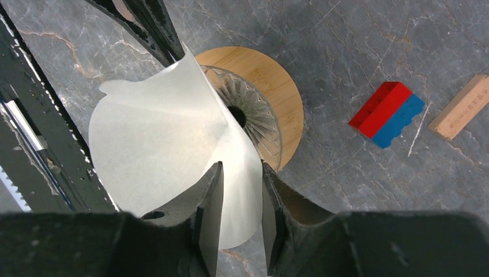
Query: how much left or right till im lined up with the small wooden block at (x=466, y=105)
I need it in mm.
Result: 251 millimetres right
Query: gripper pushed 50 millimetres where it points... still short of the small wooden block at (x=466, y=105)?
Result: Yes
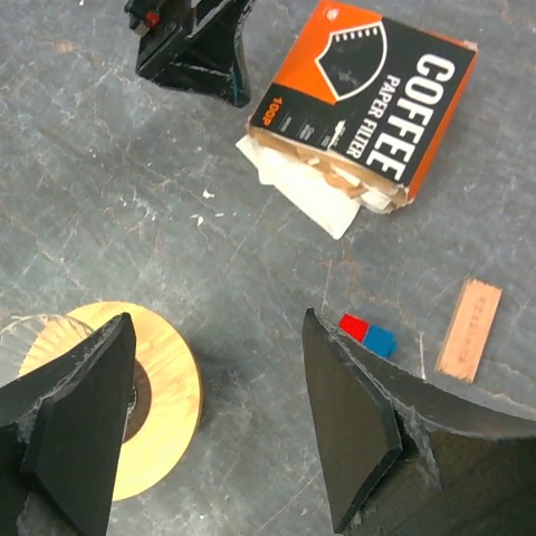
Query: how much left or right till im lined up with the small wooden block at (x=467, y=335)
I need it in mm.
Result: 180 millimetres right
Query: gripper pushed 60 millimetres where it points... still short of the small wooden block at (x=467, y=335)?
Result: Yes
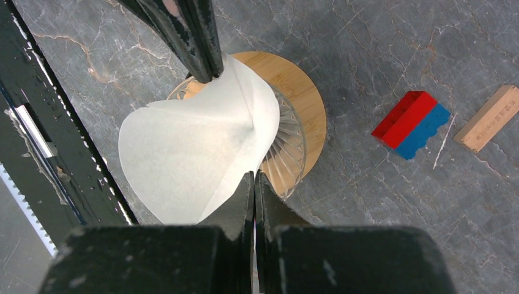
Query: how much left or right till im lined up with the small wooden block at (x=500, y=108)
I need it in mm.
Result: 261 millimetres right
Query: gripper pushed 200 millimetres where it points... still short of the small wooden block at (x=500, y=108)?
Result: No
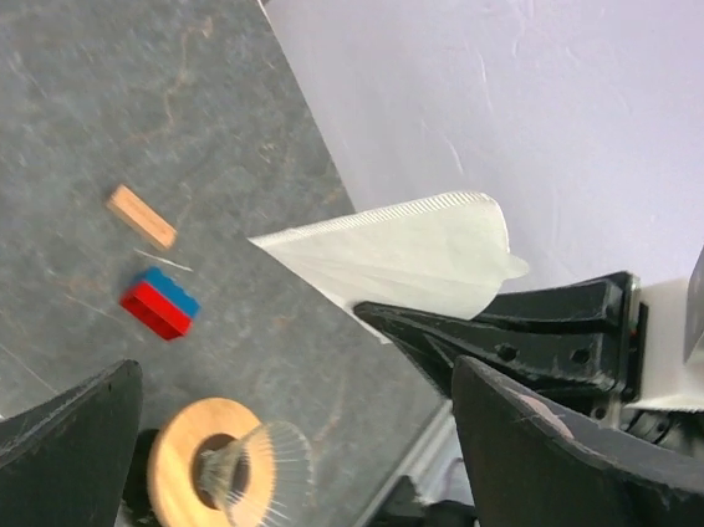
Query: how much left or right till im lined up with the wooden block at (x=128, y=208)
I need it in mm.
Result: 167 millimetres left
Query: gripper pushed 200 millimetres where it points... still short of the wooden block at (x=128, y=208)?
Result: Yes
